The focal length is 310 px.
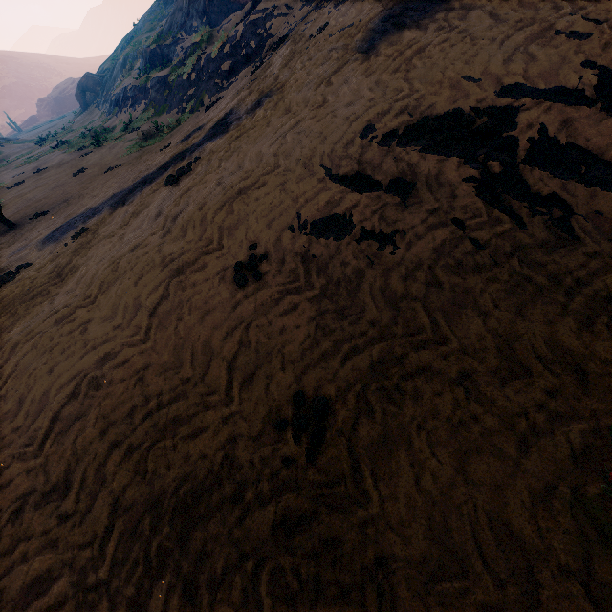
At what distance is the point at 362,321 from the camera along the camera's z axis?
2.94 meters

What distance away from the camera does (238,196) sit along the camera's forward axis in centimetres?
439

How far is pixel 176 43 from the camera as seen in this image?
65.7 feet

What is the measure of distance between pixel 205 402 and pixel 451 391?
85.1 inches

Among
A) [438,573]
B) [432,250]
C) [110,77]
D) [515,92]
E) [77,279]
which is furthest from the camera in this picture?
[110,77]

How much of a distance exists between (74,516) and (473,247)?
169 inches

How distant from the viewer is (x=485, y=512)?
72.9 inches

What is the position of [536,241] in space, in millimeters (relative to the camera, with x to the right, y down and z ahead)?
(2173, -607, 2879)

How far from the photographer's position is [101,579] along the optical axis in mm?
2150

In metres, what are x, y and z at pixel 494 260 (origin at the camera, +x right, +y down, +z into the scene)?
(1.79, -0.43, 2.91)

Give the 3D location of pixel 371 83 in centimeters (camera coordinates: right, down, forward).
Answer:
(95, -323, 444)

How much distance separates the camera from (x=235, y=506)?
7.38 ft

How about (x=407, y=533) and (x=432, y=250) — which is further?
(x=432, y=250)

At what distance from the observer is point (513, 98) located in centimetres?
340

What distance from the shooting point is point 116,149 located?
46.7 ft

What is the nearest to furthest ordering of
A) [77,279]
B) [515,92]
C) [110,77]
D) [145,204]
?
[515,92]
[77,279]
[145,204]
[110,77]

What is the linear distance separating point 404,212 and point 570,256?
1.54 meters

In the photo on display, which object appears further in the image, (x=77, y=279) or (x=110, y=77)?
(x=110, y=77)

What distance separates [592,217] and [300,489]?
3496mm

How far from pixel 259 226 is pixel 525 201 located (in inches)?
114

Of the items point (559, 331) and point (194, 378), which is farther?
point (194, 378)

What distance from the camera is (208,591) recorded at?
6.38 ft

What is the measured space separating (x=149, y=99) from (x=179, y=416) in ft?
71.3
